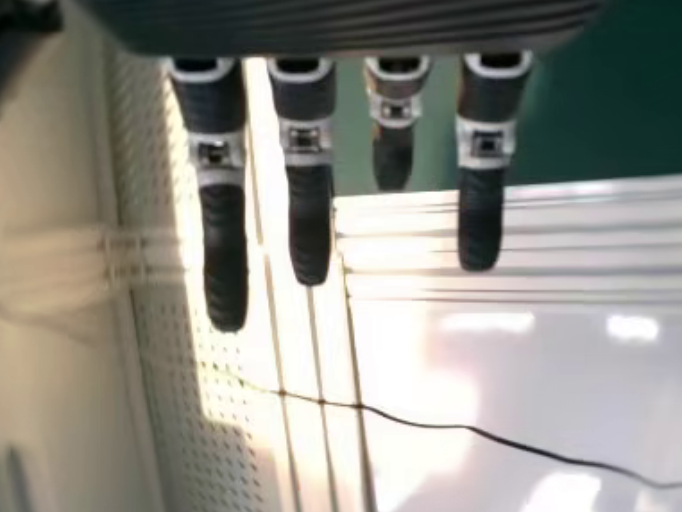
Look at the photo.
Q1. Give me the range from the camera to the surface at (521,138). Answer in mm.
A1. ~642 millimetres

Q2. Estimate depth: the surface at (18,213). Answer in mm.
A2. ~836 millimetres

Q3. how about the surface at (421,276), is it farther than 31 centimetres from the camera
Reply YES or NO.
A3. YES

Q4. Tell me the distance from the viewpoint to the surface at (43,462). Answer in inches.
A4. ~33.2 inches

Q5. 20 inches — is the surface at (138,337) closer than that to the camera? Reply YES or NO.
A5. NO

